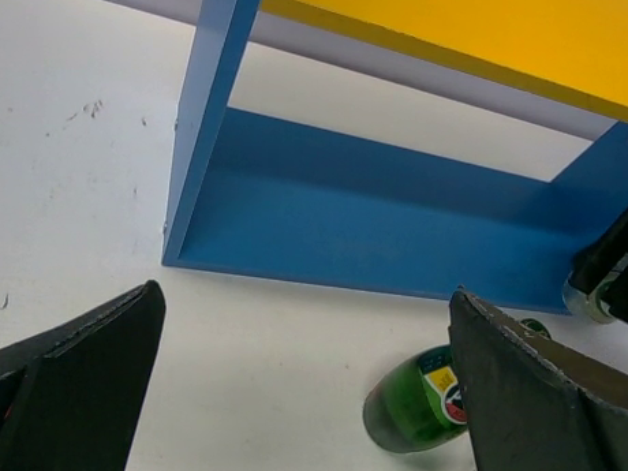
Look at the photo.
please estimate depth for the surface at (561, 119)
In meters, please. Roughly is fine. -> about 0.83 m
If I'm looking through this camera, how far away is the surface at (322, 411)? In meters, please. Roughly is fine. -> about 0.45 m
Check: the surface at (287, 240) nearer than 1 m to camera? Reply YES or NO. -> YES
How much farther from the viewer is the surface at (45, 193) than the surface at (404, 423)? In meters, please. Roughly is fine. -> about 0.07 m
